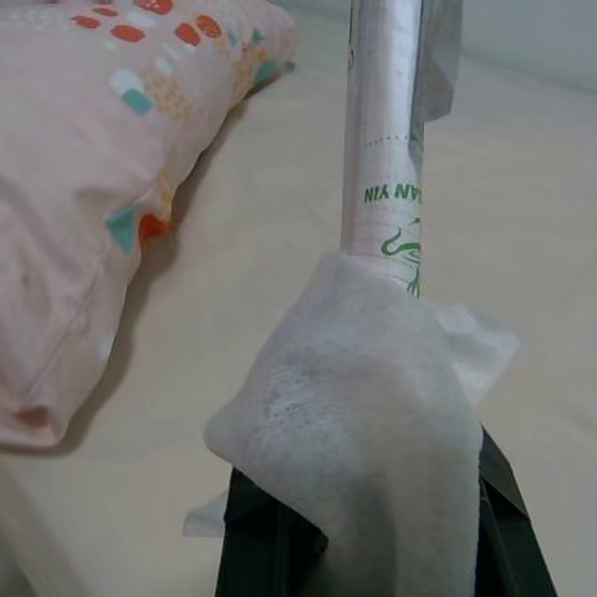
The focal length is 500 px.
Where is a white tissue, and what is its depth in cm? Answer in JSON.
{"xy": [350, 422], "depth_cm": 6.5}
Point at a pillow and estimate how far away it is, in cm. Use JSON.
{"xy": [62, 121], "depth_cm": 33.6}
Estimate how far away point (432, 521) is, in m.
0.060
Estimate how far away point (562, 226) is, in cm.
50.0
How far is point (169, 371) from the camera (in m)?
0.344
